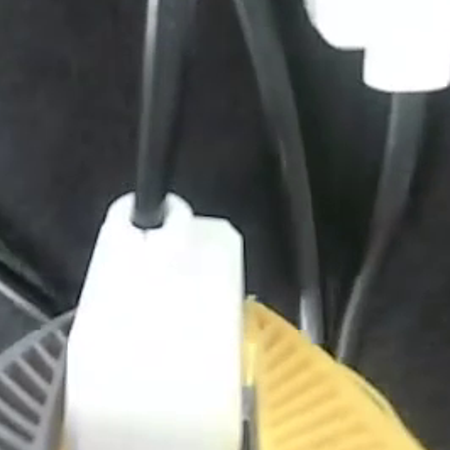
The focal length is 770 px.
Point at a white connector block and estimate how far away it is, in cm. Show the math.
Position in the image: (151, 423)
Opposite edges: (67, 398), (241, 400)
Span in pixels = sqrt((241 - 67)^2 + (400 - 398)^2) = 174 px
Real span ≈ 2.3 cm
Distance from the camera = focal length * real span / span in pixels = 770 * 2.3 / 174 = 10.2 cm
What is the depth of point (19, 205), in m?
0.126
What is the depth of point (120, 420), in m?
0.099
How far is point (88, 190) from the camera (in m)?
0.125
